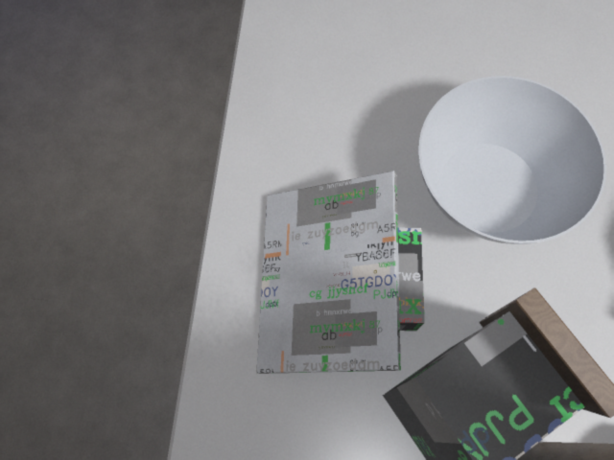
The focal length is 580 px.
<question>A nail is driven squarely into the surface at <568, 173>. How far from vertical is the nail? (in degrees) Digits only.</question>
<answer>64</answer>
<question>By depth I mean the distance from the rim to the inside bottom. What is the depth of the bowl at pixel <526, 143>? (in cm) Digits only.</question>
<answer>4</answer>
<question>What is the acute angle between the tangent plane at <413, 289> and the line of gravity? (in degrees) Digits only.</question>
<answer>90</answer>
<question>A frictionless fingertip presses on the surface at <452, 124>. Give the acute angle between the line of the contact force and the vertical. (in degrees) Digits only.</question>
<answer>63</answer>
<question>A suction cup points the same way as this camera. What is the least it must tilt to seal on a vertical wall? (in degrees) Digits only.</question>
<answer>70</answer>
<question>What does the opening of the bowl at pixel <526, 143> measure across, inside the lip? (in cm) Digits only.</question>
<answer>9</answer>
